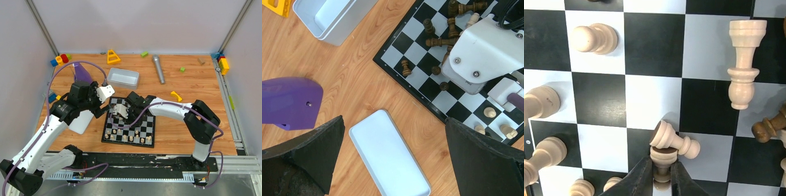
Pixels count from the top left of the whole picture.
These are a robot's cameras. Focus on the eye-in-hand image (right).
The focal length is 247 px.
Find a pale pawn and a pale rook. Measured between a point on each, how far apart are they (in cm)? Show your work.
Pale pawn: at (663, 156), depth: about 13.6 cm
Pale rook: at (745, 61), depth: about 11.7 cm
Offset across the image: about 6.1 cm
Depth offset = 13.6 - 11.7 = 1.9 cm
Total distance = sqrt(offset across the image^2 + depth offset^2) = sqrt(6.1^2 + 1.9^2) = 6.4 cm
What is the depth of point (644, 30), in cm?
12.7
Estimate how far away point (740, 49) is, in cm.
11.5
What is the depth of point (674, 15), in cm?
12.2
